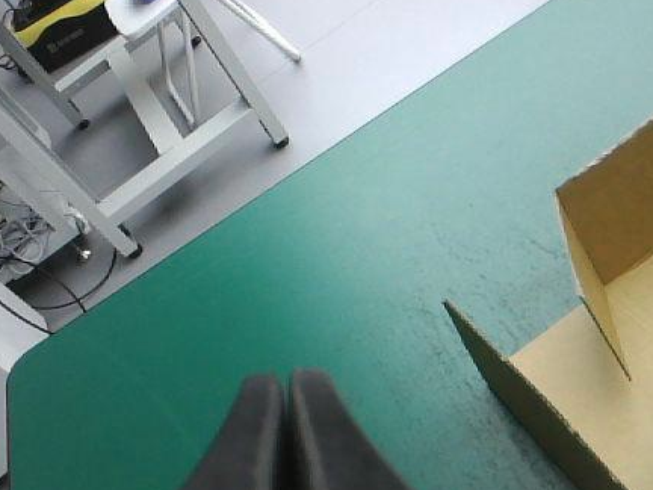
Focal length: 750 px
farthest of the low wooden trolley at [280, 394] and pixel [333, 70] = Not in this picture.
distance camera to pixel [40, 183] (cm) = 198
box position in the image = [643, 452]
